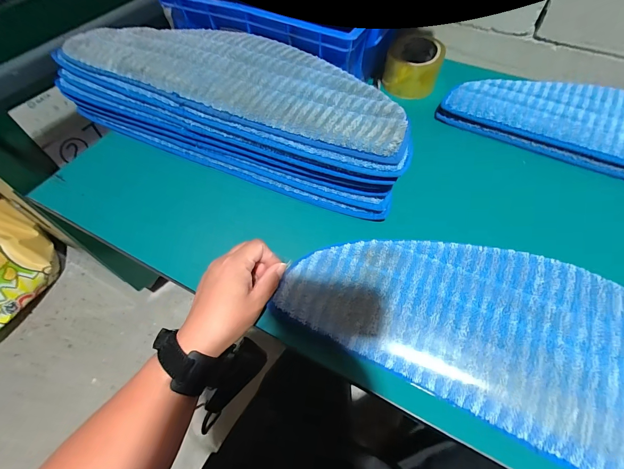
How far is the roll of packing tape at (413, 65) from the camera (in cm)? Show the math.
Opposite edges: (414, 32), (414, 99)
Actual size: about 11.6 cm
Size in pixels = 99 - 32 = 67 px
Focal length: about 310 px
Depth = focal length * actual size / size in pixels = 310 * 11.6 / 67 = 53.7 cm
